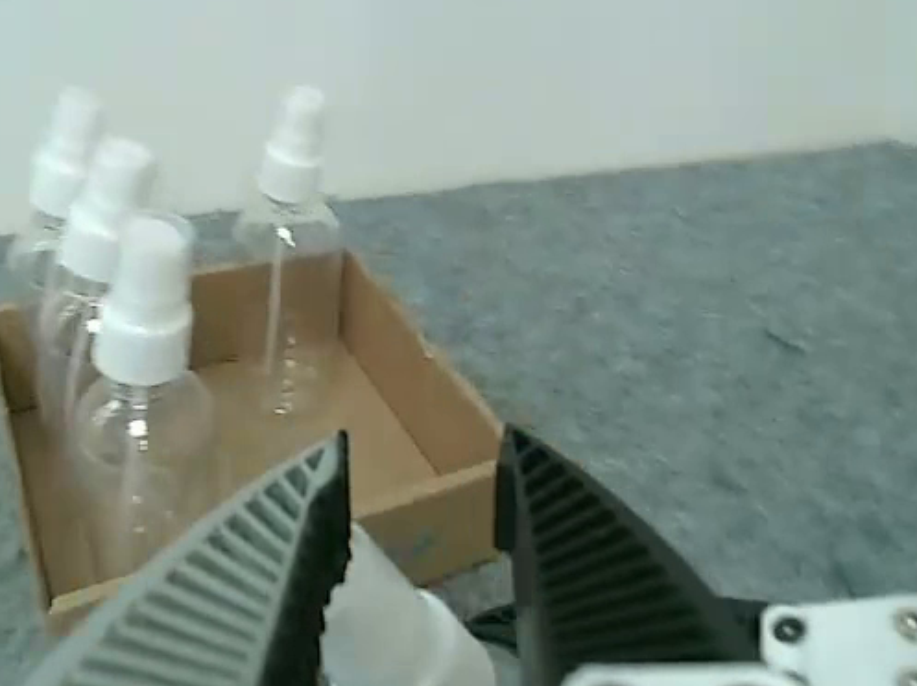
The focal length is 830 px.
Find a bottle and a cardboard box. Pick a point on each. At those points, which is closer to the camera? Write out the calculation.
Bottle: at (141, 436), depth ≈ 22.9 cm
Cardboard box: at (425, 436), depth ≈ 37.7 cm
Comparison: 22.9 < 37.7
Closer to the camera: bottle
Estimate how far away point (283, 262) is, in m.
0.38
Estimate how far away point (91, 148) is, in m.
0.28
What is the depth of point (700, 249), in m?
0.58
